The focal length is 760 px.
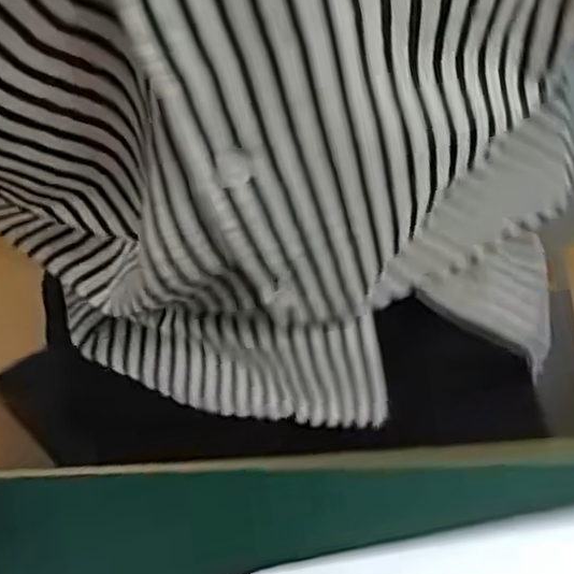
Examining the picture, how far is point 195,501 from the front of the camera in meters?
0.533

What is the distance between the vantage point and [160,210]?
29.2 cm

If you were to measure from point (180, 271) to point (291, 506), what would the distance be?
304 mm

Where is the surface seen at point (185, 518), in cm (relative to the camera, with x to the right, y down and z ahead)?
(-7.1, 16.3, 52.5)

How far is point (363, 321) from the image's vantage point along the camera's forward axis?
420 millimetres

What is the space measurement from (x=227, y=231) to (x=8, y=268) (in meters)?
0.743

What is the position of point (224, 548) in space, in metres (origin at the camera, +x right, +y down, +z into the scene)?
(-0.045, 0.187, 0.529)

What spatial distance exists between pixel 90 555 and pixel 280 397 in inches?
6.65

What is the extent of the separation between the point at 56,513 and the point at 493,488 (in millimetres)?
331

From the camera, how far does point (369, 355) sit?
1.397 ft

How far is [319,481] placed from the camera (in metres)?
0.578

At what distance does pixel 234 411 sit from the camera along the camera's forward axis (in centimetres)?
45.6

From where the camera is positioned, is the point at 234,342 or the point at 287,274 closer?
the point at 287,274

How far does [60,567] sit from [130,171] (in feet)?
0.936

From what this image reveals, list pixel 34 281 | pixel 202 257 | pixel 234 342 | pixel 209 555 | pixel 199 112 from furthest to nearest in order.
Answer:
pixel 34 281
pixel 209 555
pixel 234 342
pixel 202 257
pixel 199 112

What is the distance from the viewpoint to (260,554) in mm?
539

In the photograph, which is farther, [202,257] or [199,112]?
[202,257]

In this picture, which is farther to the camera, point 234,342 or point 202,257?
point 234,342

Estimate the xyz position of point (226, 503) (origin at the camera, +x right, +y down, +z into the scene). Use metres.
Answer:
(-0.044, 0.158, 0.543)

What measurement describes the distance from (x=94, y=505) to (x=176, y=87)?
0.351 m

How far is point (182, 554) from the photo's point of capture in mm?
516

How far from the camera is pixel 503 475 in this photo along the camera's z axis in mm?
589

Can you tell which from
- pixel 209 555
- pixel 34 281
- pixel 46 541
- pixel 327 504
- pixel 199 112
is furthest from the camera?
pixel 34 281
